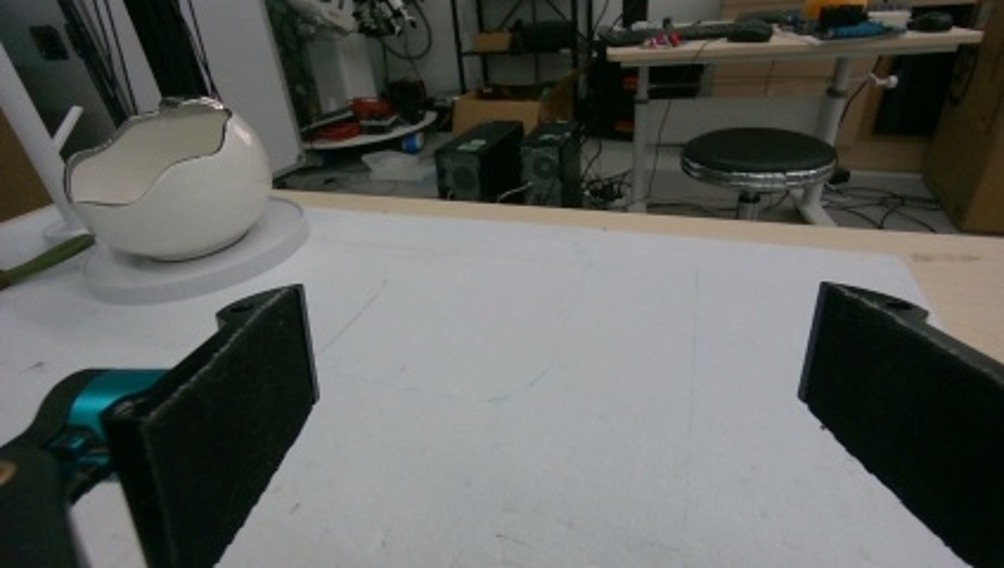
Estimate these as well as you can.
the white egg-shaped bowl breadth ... 12.7 cm.
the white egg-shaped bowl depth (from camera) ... 33.1 cm.
